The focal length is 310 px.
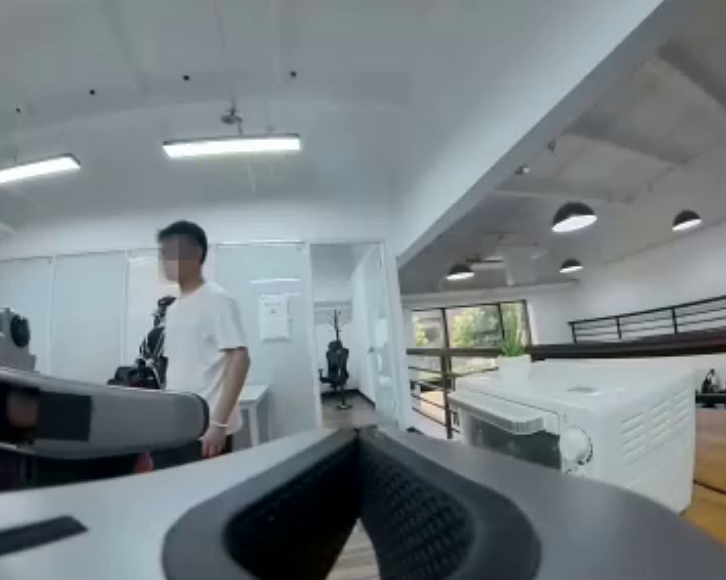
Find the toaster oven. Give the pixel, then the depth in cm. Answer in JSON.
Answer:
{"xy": [581, 427], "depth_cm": 32.4}

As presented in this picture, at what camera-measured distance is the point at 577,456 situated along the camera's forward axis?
12.77 inches

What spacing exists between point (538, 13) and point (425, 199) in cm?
185.3

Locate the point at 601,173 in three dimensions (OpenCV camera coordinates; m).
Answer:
(3.650, -1.746, 3.861)

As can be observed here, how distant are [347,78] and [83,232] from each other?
3579mm

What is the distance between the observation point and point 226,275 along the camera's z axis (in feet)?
10.840

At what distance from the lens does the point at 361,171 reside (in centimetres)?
378.0

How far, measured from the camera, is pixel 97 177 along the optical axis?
3.071m

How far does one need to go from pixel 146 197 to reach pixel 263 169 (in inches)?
60.08

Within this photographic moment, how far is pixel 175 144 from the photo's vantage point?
2.208 meters

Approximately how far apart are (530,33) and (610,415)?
6.116 ft

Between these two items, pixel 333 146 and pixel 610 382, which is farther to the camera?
pixel 333 146

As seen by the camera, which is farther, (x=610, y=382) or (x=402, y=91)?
(x=402, y=91)

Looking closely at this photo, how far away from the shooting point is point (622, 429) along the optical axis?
1.017ft

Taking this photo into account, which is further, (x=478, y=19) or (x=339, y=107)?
(x=339, y=107)

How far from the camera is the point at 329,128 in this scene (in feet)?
10.429

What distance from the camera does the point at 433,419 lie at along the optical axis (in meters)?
3.293

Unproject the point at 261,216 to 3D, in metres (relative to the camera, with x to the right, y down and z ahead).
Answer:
(-1.205, -0.873, 3.506)
